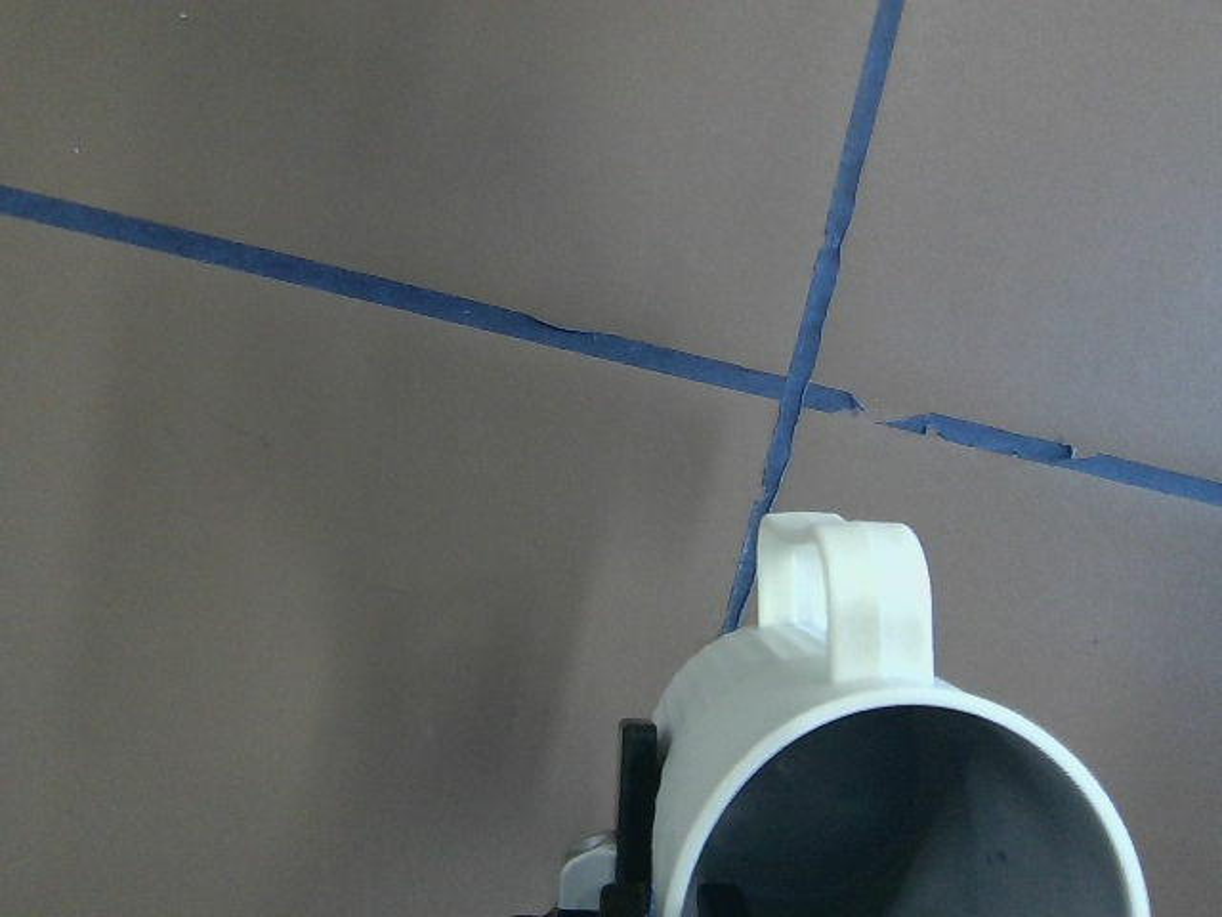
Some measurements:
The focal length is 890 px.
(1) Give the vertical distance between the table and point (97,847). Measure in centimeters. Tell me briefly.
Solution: It's 0.0 cm up.
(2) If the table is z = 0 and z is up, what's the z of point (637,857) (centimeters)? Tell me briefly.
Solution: It's 17.6 cm up.
